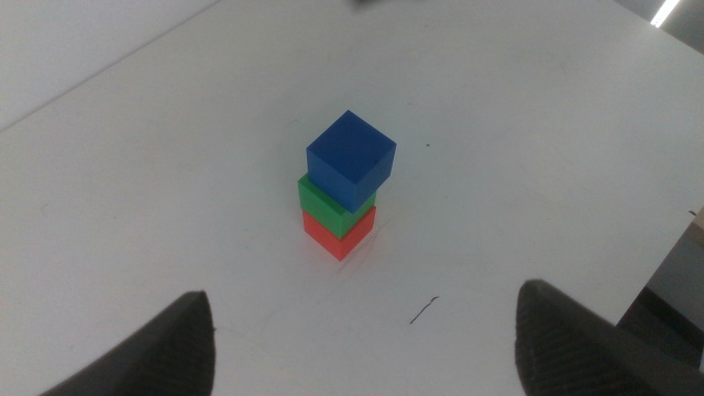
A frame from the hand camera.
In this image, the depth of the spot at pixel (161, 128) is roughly 23.5 inches.
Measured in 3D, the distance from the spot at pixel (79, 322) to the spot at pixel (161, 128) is 9.4 inches.
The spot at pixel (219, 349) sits 18.1 inches from the camera.
